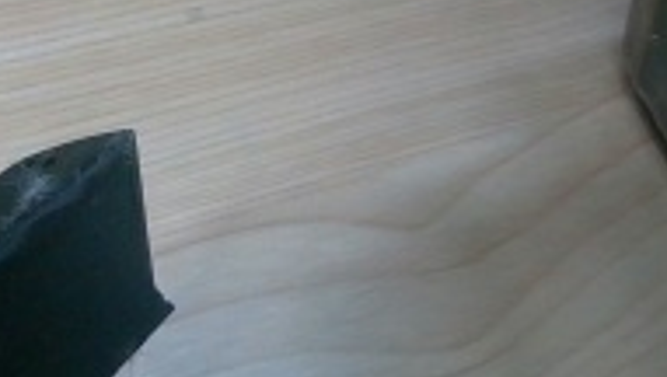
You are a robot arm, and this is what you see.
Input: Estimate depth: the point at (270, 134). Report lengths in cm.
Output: 16.1 centimeters
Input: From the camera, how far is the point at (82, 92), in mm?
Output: 168 millimeters
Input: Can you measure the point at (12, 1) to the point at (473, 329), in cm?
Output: 12.9 centimeters
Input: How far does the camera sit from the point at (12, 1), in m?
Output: 0.183 meters
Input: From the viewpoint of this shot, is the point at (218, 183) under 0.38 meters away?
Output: yes
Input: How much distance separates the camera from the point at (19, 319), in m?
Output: 0.073 meters
